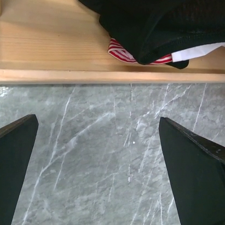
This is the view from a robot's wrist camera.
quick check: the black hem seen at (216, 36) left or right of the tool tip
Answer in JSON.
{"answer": "right"}
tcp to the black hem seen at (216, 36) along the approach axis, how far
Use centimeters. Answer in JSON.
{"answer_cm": 10.7}
